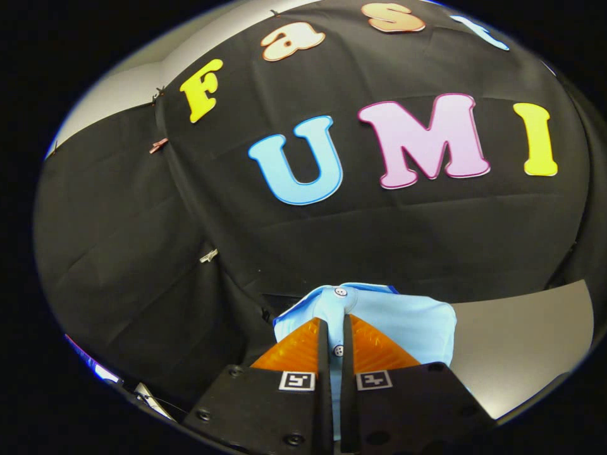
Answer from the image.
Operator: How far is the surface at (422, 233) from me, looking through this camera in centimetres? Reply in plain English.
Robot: 60.3 cm from the camera.
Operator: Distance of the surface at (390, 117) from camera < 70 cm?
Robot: yes
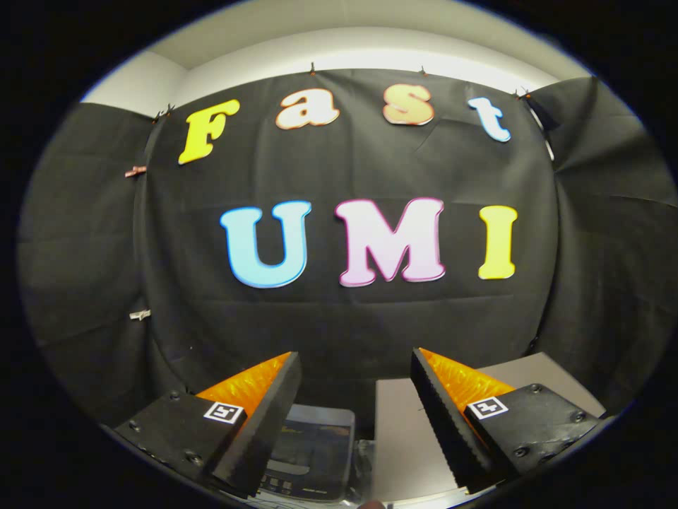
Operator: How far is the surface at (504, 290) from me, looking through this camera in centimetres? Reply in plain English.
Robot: 68.9 cm from the camera.
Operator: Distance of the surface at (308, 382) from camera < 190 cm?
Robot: yes
